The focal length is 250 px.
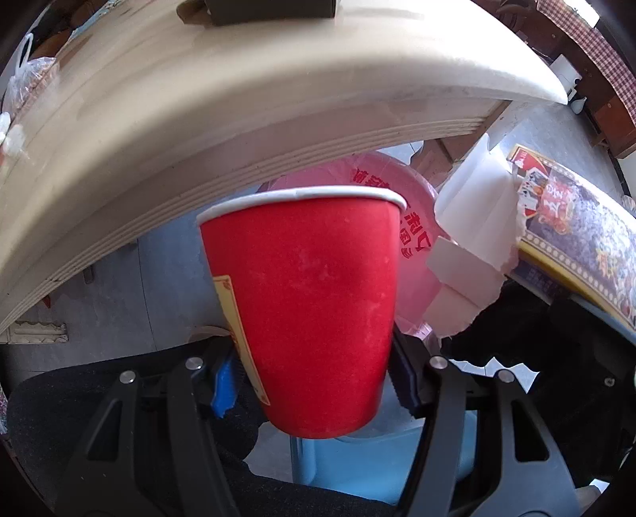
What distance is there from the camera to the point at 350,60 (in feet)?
0.27

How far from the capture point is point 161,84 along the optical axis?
0.08m

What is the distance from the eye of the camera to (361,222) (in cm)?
6.9

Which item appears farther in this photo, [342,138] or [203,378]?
[342,138]

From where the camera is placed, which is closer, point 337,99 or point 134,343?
point 337,99

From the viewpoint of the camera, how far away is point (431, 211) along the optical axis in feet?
0.93

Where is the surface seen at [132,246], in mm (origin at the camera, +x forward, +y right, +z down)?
(531, -510, -25)

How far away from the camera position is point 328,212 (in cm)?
6.6

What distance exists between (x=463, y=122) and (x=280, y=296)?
23.5 centimetres

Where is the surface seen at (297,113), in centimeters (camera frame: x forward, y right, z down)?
(10.2, -1.0, -6.7)

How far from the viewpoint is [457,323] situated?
0.09 m

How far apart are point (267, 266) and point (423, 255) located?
0.30m

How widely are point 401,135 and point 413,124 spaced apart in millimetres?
16

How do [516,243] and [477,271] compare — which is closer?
[516,243]

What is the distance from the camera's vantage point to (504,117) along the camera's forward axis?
0.16m

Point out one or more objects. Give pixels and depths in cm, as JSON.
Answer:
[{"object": "red cup", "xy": [306, 302], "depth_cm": 6.8}]

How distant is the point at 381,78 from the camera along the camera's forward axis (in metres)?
0.09

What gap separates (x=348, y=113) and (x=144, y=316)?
2.102 ft
